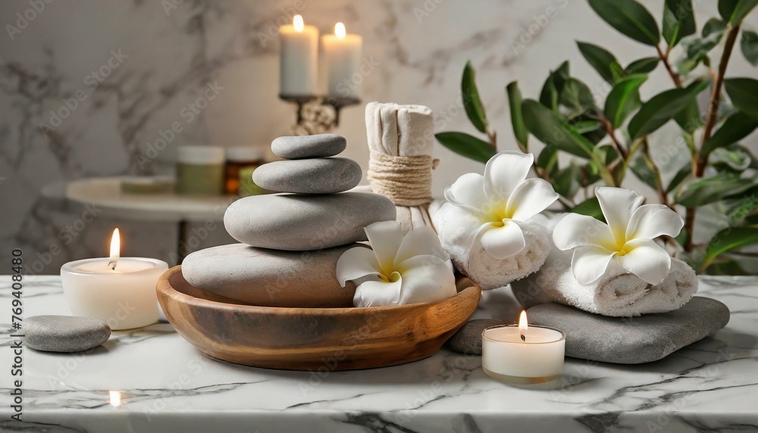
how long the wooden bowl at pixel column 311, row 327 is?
It comes to about 17.4 cm.
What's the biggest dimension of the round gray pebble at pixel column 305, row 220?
I'd put the round gray pebble at pixel column 305, row 220 at 10.9 cm.
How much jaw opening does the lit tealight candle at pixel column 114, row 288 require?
It measures about 6.9 cm.
